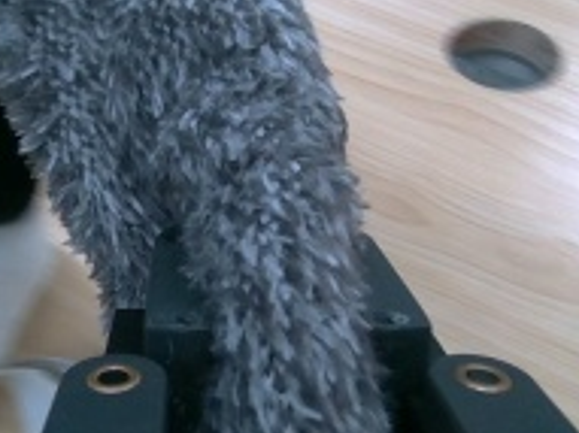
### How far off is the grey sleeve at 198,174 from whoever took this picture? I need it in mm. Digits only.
92

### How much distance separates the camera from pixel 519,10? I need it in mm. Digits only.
333

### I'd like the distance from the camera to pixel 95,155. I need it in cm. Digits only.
10.4

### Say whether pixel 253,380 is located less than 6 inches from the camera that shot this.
Yes

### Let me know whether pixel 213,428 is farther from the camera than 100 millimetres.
No

